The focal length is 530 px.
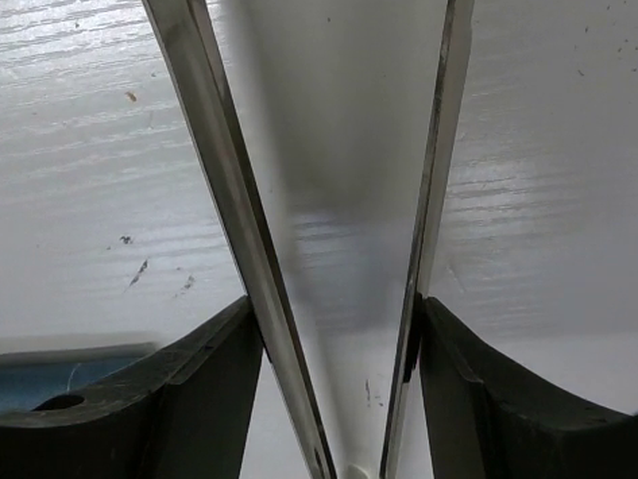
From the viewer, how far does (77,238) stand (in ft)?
0.504

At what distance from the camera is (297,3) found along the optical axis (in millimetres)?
116

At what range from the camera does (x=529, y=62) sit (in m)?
0.119

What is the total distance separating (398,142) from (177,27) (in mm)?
57

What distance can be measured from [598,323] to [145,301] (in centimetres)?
14.1

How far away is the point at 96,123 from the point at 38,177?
24mm

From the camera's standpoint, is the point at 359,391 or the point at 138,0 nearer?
the point at 138,0

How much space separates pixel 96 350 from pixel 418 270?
10.8cm

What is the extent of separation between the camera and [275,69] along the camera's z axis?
0.124m

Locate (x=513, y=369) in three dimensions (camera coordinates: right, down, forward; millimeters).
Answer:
(34, 23, 91)

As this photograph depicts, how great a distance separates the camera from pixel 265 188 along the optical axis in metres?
0.141

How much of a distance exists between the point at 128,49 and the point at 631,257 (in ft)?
0.473

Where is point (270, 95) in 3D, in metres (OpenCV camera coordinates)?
(-0.011, -0.035, 0.128)

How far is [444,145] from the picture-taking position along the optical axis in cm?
13.1

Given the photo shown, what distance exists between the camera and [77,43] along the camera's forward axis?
12.5 cm

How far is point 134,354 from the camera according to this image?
0.177 meters

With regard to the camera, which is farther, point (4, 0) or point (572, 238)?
point (572, 238)

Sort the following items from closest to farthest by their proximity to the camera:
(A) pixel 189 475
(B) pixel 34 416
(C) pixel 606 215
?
1. (B) pixel 34 416
2. (A) pixel 189 475
3. (C) pixel 606 215

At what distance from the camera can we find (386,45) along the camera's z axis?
119 mm

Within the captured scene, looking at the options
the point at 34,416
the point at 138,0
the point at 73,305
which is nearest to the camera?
the point at 34,416

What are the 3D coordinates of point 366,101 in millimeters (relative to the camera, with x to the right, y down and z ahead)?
(12, -33, 127)

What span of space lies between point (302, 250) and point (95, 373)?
0.256 ft
